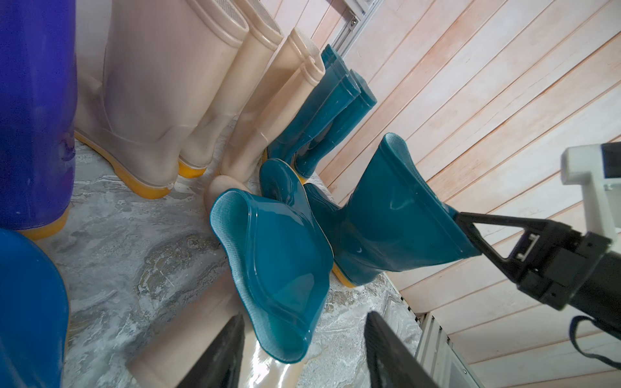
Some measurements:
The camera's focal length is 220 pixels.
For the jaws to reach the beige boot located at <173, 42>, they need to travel 119 millimetres left, 117 millimetres up and 174 millimetres forward.
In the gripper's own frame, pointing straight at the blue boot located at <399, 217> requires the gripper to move down.
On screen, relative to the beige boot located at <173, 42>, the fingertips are lower.
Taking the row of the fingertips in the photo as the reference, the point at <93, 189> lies above it.
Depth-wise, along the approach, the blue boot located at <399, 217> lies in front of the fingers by 178 millimetres.
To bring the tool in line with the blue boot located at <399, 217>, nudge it right.
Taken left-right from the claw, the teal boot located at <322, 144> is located 41 millimetres right.
